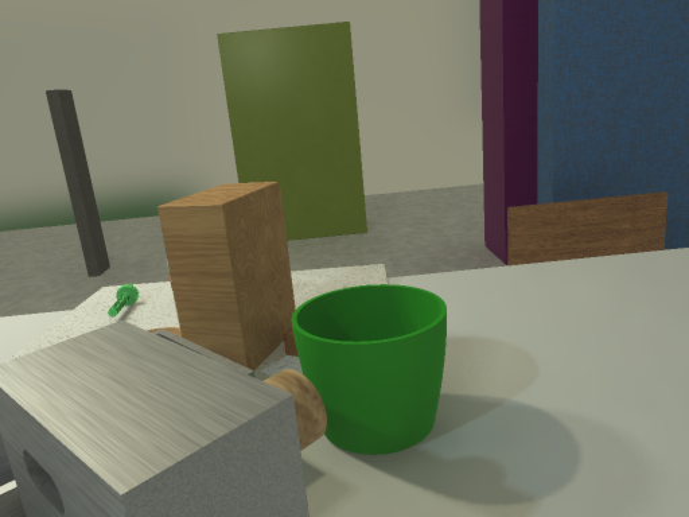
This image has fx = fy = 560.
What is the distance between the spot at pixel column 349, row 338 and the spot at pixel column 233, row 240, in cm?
14
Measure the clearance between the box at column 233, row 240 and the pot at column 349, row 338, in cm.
9
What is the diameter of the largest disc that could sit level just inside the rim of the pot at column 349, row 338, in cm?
11
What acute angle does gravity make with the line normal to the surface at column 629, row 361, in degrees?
0
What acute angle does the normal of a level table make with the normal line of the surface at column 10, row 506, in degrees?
90
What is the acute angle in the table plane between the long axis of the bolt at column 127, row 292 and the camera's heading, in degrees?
4
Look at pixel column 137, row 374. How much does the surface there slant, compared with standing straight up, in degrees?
90
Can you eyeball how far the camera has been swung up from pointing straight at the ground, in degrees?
74
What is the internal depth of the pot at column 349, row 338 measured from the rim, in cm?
9
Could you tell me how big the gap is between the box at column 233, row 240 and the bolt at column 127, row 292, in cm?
18
